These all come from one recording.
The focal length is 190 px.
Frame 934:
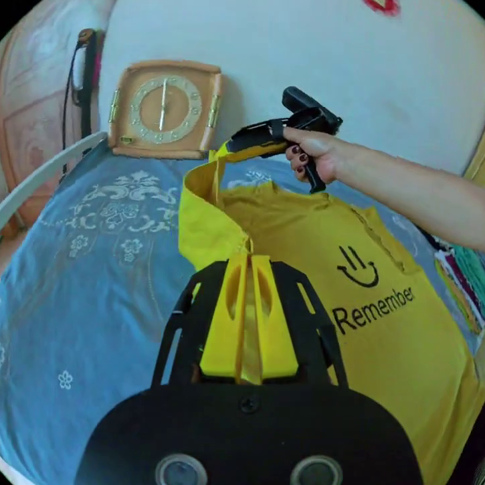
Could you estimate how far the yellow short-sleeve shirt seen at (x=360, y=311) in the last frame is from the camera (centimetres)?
41 centimeters
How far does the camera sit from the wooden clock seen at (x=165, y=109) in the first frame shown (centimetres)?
76 centimeters
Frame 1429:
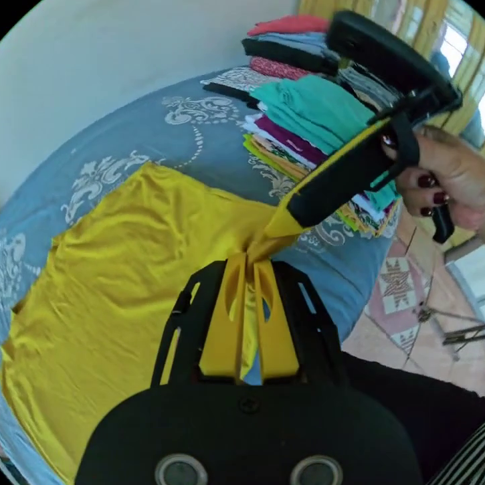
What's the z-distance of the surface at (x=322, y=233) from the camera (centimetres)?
45 centimeters
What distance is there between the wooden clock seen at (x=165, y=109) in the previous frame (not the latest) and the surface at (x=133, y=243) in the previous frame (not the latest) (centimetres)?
75 centimeters
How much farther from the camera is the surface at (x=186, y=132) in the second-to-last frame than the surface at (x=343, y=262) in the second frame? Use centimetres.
41 centimeters
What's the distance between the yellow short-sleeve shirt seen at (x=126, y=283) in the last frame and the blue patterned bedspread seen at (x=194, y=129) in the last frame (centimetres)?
59 centimeters
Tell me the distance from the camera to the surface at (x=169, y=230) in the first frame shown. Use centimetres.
48 centimeters
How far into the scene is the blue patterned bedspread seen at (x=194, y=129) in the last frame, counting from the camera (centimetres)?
63 centimeters
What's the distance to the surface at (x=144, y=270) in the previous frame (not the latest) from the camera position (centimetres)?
37 centimeters
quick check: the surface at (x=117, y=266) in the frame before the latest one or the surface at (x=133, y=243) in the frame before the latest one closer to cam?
The surface at (x=117, y=266) in the frame before the latest one
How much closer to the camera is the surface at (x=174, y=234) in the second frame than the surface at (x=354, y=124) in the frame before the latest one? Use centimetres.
58 centimeters
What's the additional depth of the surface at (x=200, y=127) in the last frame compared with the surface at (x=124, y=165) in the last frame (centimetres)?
12 centimeters
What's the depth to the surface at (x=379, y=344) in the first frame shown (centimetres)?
34 centimeters
